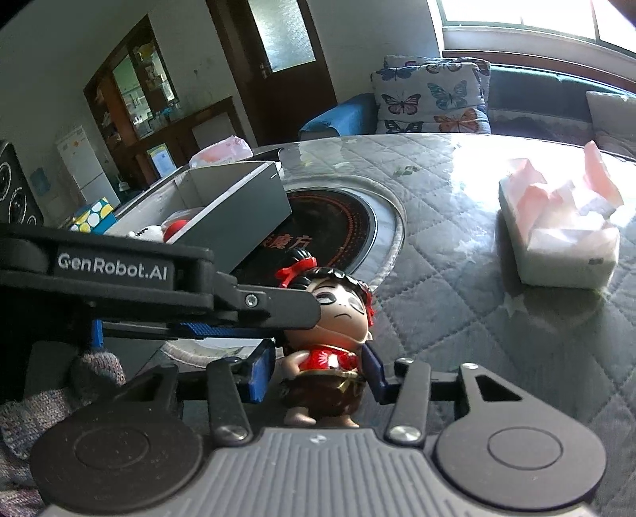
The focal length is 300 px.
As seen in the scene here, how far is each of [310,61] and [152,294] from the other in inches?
100.11

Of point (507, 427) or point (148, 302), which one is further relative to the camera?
point (148, 302)

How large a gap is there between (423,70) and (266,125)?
1600 millimetres

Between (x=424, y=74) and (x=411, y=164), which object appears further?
(x=424, y=74)

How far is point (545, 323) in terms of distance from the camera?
0.153 meters

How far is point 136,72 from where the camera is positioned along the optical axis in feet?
7.739

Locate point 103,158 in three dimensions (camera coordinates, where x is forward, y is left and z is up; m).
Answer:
(3.316, 3.226, 1.759)

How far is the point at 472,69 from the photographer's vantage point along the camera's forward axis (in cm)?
104.3

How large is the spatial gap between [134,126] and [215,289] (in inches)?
185.69

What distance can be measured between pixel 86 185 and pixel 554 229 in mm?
4554

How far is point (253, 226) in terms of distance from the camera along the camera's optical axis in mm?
300

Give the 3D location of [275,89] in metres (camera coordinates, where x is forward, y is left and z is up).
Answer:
(2.149, 0.364, 1.589)

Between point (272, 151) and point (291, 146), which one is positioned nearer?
point (272, 151)

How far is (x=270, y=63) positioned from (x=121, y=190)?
2.880 metres

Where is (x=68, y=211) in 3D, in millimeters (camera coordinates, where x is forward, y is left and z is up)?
(3022, 3577, 913)

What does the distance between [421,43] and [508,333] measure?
1891 millimetres

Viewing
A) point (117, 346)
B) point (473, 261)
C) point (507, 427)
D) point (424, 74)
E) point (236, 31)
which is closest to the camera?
point (507, 427)

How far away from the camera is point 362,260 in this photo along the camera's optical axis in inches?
10.12

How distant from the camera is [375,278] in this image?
0.232m

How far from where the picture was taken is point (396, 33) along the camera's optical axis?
130.6 centimetres

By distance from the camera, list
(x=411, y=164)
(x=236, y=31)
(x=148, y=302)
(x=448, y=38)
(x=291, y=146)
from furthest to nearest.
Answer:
(x=236, y=31), (x=448, y=38), (x=291, y=146), (x=411, y=164), (x=148, y=302)

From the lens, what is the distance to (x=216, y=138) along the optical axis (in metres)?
2.539

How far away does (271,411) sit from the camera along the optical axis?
0.551 ft
